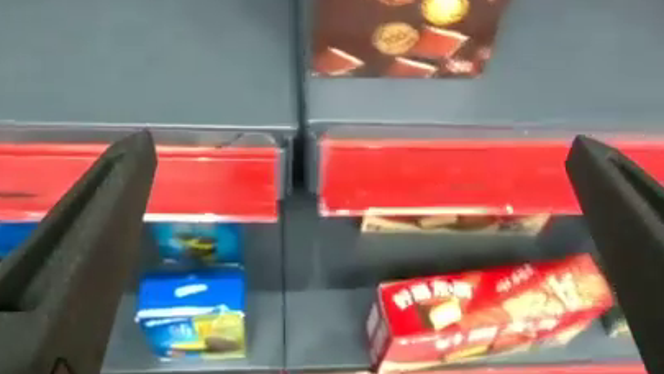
The scene depth at the red shelf edge strip at <51, 176> is 10 in.
Between the surface at <322, 173> and the surface at <550, 355>, the one that lies farther from the camera is the surface at <550, 355>.
From the surface at <536, 31> to the red shelf edge strip at <51, 176> it is 11 in.
The surface at <17, 82> lies at roughly 11 in from the camera.
The picture puts the surface at <56, 319> at a depth of 3 in.
The actual distance between the surface at <17, 82> and the surface at <589, 268> is close to 22 in.
The actual distance between the surface at <277, 305> and the surface at <56, 319> is close to 23 in.
